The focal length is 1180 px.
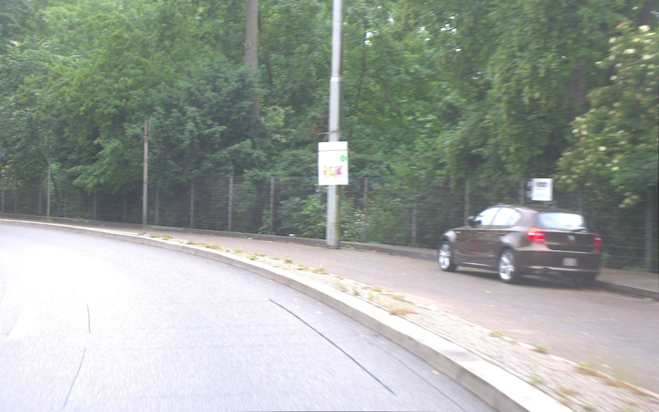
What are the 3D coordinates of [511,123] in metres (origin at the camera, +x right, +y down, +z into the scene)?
(4.35, -1.85, 27.78)

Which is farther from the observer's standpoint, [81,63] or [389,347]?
[81,63]

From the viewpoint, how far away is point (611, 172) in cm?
2363

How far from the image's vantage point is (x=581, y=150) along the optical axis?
28.7 metres

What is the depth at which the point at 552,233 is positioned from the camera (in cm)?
2039

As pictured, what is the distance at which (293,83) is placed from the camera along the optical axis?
49708 millimetres

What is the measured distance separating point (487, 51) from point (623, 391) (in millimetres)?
23151

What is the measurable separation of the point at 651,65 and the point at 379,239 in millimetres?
12431

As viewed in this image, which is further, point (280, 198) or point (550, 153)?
point (280, 198)

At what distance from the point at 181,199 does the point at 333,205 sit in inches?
406

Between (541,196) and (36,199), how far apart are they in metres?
33.8

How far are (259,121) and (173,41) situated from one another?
6607 millimetres

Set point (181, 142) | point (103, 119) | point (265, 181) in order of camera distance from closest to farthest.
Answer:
point (265, 181), point (181, 142), point (103, 119)

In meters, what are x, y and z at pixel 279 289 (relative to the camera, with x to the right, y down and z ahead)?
(-0.68, 1.24, 16.74)

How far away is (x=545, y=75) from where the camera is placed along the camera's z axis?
25.8m

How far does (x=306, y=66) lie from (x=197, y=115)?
6640 mm

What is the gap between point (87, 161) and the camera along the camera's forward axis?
49.3m

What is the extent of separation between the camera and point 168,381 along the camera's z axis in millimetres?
9187

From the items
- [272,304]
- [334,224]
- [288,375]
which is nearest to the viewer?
[288,375]

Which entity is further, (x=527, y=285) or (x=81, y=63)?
(x=81, y=63)

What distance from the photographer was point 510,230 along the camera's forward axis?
21192 mm

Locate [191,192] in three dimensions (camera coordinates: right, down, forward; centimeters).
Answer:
(-514, -36, 4460)

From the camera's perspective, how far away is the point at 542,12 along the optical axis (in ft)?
83.1
